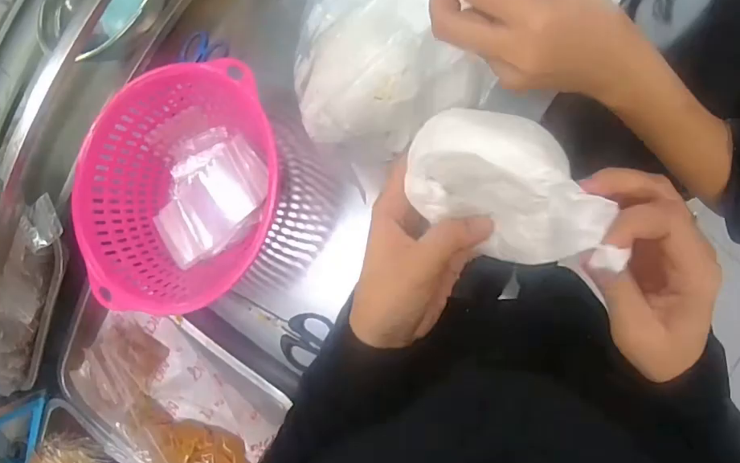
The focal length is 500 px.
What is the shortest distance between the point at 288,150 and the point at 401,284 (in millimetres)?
322

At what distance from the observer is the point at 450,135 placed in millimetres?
237

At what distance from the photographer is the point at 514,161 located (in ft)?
0.72

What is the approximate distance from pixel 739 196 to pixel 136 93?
1.725ft

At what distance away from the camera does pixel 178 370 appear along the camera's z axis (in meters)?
0.53

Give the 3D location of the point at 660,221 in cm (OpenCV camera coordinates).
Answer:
(12.7, -0.7, 19.2)

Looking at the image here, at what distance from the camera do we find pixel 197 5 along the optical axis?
568 millimetres

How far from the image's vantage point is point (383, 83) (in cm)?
38.9

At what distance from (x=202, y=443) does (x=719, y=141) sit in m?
0.58

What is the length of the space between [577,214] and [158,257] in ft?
1.42

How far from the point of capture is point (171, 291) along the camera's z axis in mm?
457

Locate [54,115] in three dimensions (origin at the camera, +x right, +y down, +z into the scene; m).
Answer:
(-0.445, -0.171, 0.576)

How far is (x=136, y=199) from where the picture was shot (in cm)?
50.5

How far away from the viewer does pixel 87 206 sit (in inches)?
17.40

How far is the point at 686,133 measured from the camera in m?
0.26

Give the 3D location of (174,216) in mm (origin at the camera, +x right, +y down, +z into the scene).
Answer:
(-216, -21, 517)
